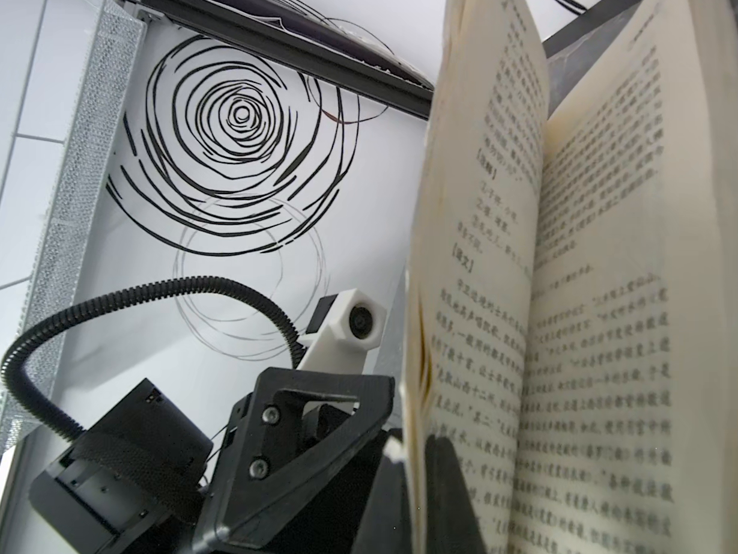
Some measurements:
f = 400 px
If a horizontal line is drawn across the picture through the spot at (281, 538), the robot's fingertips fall above it.
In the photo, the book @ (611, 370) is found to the right of the gripper.
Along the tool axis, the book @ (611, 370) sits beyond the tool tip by 2.6 centimetres.
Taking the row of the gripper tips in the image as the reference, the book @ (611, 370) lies above it.
